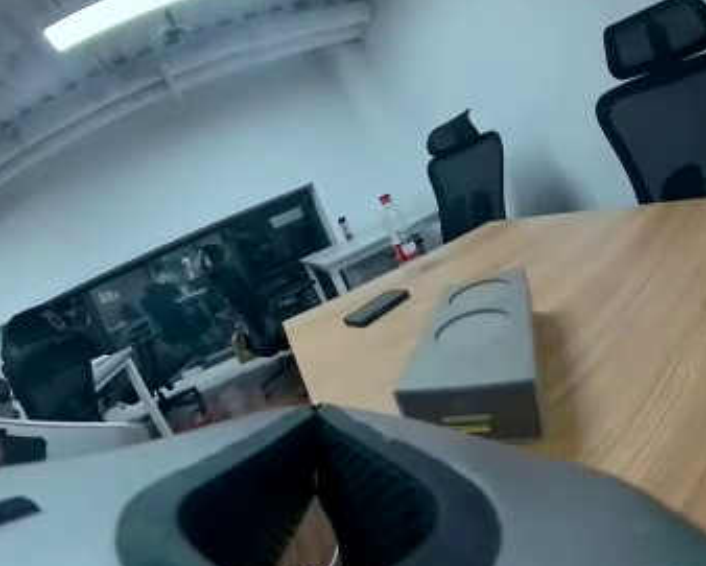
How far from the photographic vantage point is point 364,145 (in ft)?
9.706

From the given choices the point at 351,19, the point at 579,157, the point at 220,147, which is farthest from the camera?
the point at 220,147

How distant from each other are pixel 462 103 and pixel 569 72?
77.5cm

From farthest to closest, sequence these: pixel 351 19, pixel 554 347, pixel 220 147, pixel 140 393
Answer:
pixel 220 147 → pixel 351 19 → pixel 140 393 → pixel 554 347

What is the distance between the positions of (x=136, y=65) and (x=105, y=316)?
2.294 m

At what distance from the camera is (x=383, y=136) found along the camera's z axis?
2782mm

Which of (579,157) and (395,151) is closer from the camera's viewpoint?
(579,157)

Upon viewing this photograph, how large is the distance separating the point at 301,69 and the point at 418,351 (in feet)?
10.771

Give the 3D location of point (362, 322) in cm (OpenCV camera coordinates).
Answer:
(2.0, 8.4, 66.8)

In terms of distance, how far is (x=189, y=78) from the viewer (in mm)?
1960

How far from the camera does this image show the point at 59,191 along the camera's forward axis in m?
2.191

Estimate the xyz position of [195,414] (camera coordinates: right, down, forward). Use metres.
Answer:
(-1.256, 1.097, 2.304)

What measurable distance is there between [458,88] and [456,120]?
0.579m

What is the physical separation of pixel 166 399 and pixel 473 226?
107.76 inches

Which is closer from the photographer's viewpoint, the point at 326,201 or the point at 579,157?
the point at 579,157

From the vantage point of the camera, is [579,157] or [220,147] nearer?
[579,157]

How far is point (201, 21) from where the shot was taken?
2.015 m

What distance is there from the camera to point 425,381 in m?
0.276

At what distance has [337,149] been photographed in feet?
9.520

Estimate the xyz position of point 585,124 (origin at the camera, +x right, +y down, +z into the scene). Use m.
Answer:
(1.140, -0.732, 1.257)

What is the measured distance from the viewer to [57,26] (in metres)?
0.841

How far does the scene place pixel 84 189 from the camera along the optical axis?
7.456 feet

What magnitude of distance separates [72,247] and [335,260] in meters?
2.538
